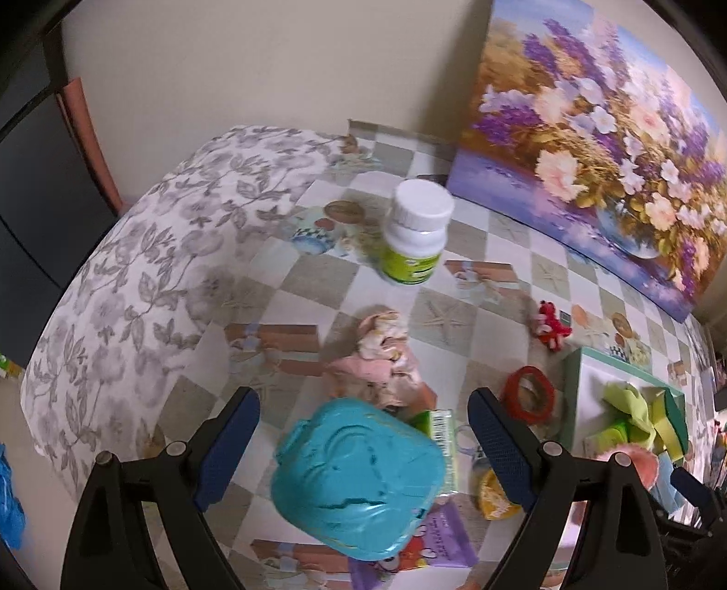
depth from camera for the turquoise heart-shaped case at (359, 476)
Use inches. Depth: 4.7 in.
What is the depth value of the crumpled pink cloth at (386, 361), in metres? Roughly 0.214 m from the viewpoint.
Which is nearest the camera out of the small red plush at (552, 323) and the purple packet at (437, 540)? I'd say the purple packet.
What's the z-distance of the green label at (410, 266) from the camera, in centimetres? It's roughly 25.0 cm from the lens.
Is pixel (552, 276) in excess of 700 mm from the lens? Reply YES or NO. NO
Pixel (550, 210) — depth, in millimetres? About 334 mm from the camera.
